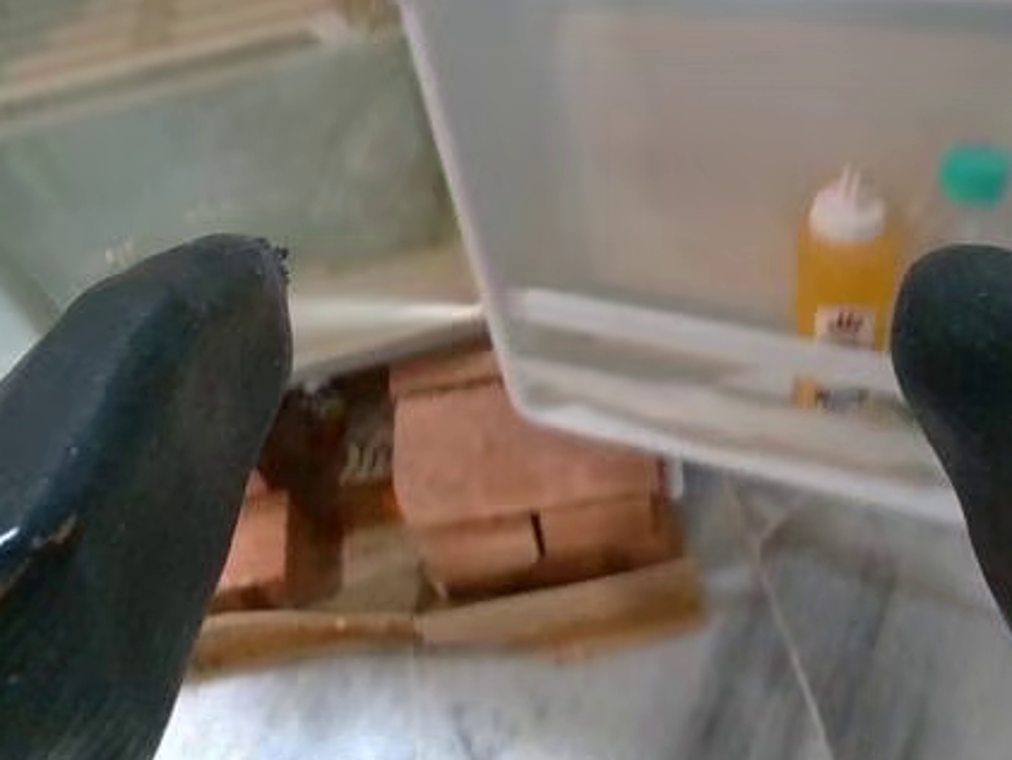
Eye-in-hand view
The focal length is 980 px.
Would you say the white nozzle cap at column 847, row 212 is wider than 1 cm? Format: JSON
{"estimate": true}
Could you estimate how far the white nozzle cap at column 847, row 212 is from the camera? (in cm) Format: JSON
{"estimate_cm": 53.6}
